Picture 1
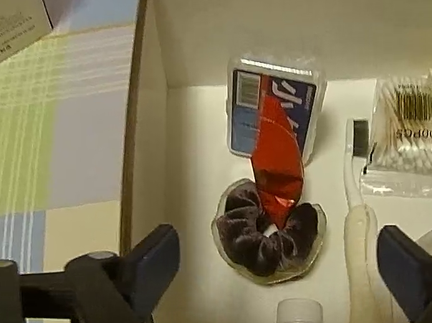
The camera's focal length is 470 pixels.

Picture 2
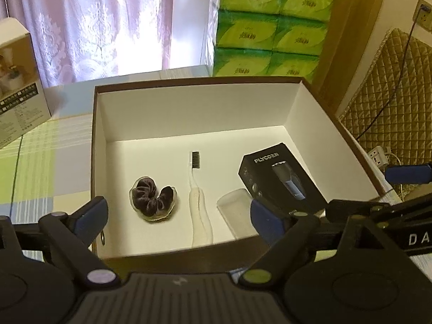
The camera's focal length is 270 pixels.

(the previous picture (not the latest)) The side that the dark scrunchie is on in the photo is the right.
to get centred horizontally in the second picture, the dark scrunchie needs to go right.
